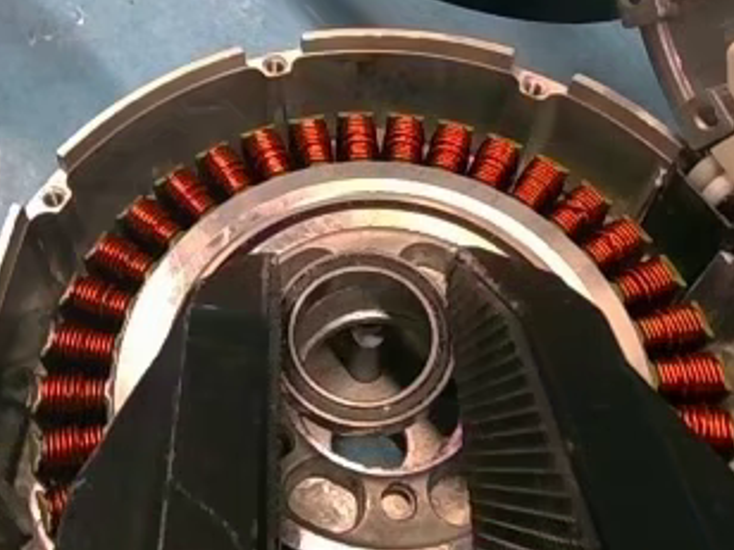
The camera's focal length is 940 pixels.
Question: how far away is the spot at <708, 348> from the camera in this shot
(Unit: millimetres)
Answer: 118

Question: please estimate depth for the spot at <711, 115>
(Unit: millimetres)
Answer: 117

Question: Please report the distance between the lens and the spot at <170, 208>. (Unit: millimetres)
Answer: 119

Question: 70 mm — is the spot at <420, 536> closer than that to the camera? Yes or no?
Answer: No.

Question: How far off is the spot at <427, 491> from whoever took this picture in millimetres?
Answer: 101

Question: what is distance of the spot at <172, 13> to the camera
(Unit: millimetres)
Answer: 172

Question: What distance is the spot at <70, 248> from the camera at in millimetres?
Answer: 115

